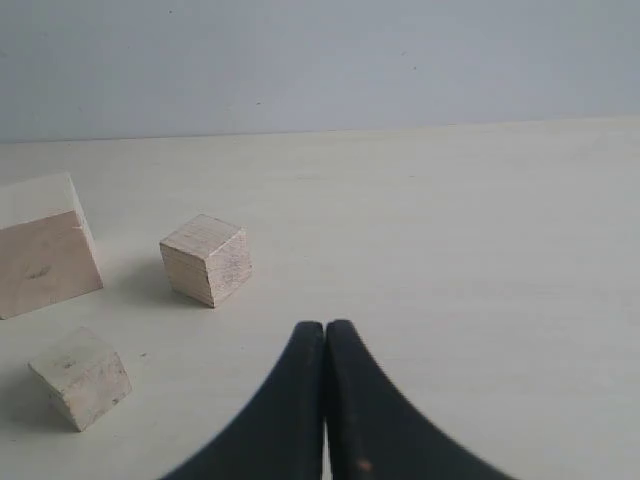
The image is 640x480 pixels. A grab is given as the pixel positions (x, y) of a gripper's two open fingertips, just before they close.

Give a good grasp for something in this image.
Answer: [[155, 283], [252, 245]]

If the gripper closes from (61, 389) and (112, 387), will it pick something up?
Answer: No

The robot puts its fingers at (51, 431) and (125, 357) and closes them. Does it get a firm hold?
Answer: Yes

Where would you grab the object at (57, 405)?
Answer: [[38, 386], [136, 390]]

